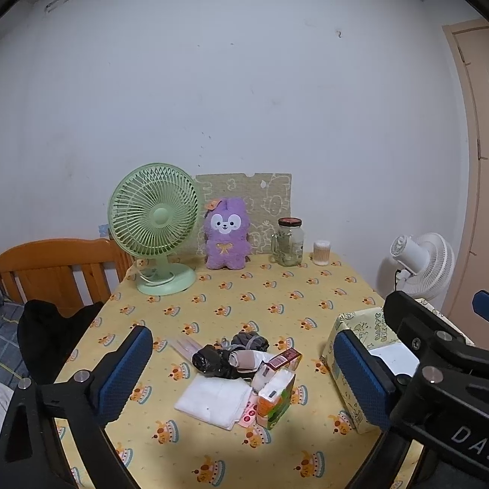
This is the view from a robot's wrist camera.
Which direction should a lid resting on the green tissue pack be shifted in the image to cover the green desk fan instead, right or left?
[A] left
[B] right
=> A
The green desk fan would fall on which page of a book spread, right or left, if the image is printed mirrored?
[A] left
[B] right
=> B
